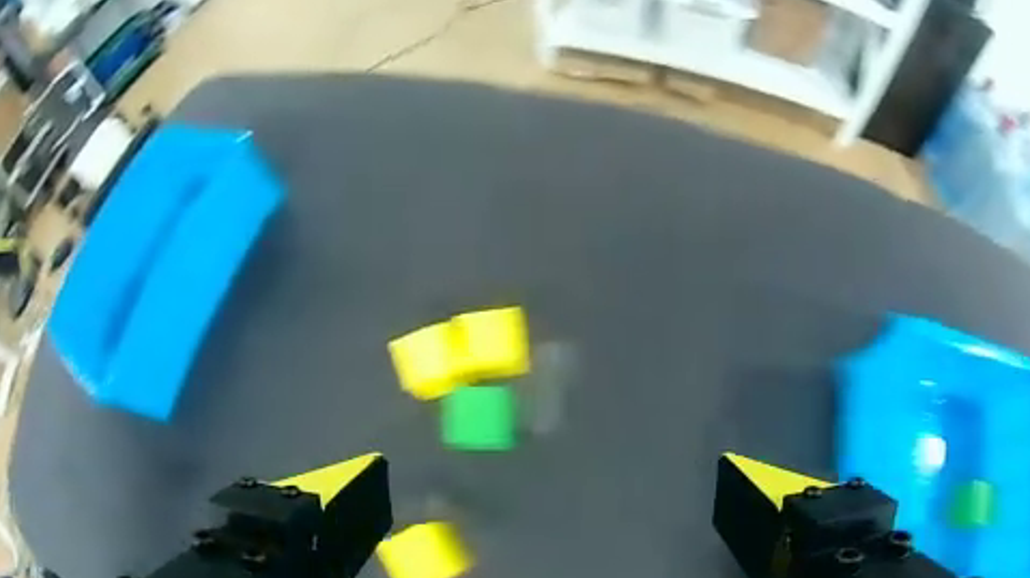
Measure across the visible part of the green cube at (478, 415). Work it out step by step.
Real span ≈ 3.4 cm
Endpoints: (478, 385), (478, 452)
Span in pixels = 452 - 385 = 67 px
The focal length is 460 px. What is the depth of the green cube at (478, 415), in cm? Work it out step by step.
Distance = focal length × real span / span in pixels = 460 × 3.4 / 67 = 23.3 cm
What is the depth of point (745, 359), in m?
0.262
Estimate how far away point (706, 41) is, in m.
1.221
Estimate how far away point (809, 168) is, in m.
0.331
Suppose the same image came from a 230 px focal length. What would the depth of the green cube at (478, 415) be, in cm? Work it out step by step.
Distance = focal length × real span / span in pixels = 230 × 3.4 / 67 = 11.7 cm
